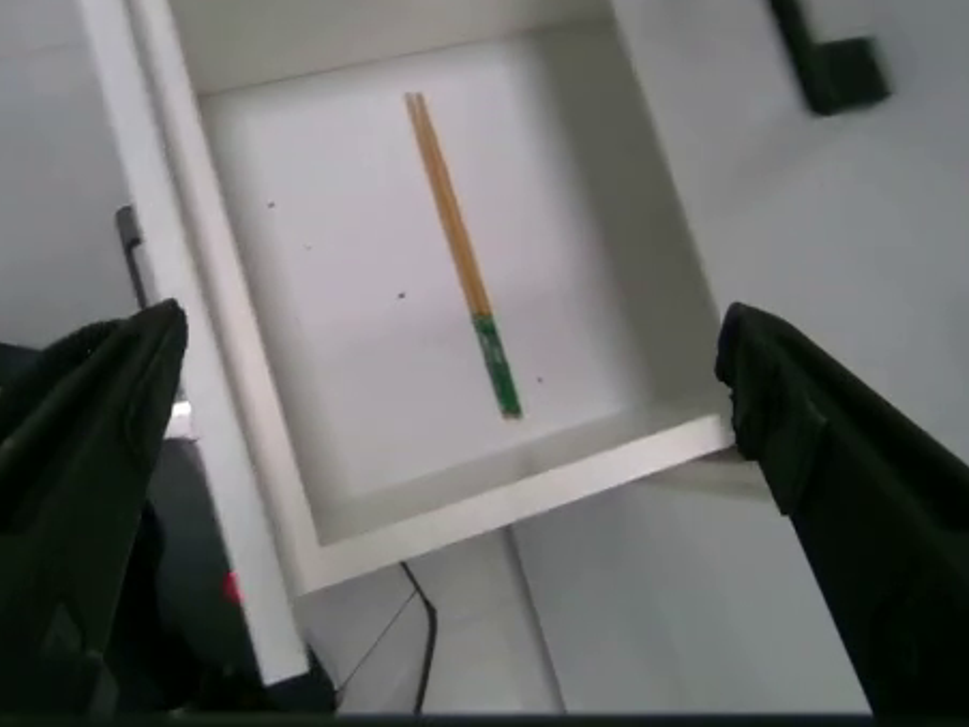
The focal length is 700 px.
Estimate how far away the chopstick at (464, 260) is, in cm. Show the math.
Actual span ≈ 23.8 cm
Edges: (412, 92), (514, 418)
Apparent span = √((514 − 412)² + (418 − 92)²) = 342 px
Distance = focal length × actual span ÷ apparent span = 700 × 23.8 ÷ 342 = 48.7 cm
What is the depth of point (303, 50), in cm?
43.9
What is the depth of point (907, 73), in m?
0.204
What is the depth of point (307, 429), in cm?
45.9
